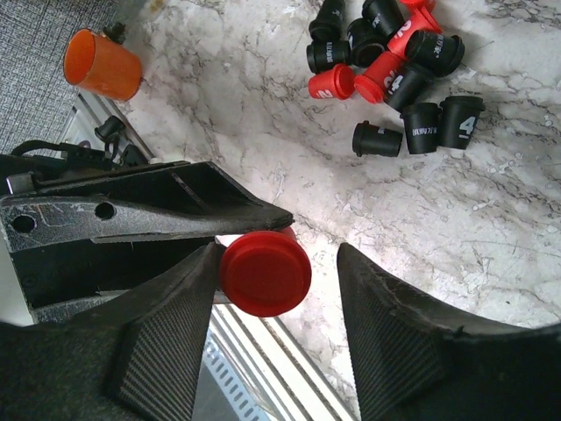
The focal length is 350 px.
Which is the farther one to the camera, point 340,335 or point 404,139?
point 340,335

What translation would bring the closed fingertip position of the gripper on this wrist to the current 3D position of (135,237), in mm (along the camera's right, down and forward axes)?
(-59, -7, 2)

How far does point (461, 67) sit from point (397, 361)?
327mm

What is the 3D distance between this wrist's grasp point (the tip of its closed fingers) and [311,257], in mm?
241

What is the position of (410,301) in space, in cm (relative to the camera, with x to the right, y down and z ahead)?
(3.2, 2.2, 8.5)

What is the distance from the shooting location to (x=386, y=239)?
34.3 cm

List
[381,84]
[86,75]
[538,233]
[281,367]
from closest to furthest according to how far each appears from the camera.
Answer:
[538,233] < [381,84] < [281,367] < [86,75]

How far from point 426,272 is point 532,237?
9.0 centimetres

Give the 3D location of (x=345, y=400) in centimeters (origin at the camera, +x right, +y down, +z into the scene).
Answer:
(6.6, 19.5, 35.4)

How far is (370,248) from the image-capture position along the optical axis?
35.0 cm

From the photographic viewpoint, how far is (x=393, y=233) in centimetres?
34.0

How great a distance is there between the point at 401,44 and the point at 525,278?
234mm

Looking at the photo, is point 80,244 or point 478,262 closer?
point 80,244

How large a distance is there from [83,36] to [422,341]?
62.9cm

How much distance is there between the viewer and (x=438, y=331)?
6.1 cm

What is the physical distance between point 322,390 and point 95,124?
0.587 meters

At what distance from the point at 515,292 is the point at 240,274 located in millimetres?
265

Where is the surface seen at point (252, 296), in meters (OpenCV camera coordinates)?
(-0.012, 0.033, 0.133)

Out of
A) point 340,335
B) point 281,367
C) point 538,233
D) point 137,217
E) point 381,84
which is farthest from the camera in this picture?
point 281,367

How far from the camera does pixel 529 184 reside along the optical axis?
28.4 cm

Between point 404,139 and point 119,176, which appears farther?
point 404,139

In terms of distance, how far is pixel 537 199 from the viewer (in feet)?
0.921

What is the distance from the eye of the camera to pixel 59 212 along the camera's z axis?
5.69 inches

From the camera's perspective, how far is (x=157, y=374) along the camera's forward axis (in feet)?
0.261

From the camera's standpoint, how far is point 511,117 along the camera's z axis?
0.294m

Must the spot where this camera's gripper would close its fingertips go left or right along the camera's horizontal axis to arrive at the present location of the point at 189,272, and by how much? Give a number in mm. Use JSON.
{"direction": "left", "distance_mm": 24}

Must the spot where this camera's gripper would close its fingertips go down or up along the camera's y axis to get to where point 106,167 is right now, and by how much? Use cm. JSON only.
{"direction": "up", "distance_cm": 5.7}
